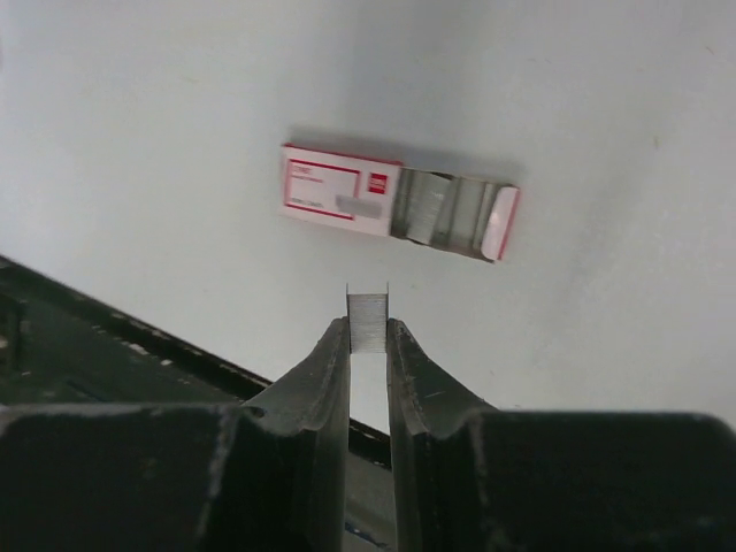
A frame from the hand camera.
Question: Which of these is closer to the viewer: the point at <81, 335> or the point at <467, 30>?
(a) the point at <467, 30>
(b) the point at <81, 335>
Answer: (a)

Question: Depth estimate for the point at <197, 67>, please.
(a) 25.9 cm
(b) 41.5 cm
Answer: (a)

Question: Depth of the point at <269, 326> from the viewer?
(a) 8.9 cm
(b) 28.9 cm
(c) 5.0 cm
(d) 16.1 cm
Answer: (b)

